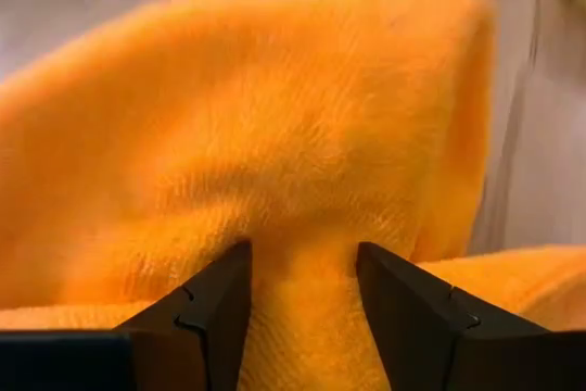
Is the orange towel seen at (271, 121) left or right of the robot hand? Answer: left
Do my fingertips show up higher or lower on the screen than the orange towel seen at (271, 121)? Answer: lower
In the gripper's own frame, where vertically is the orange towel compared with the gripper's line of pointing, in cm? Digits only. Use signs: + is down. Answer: -3.9
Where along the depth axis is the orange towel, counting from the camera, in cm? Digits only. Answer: 12.0
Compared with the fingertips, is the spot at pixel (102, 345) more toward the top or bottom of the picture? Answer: bottom
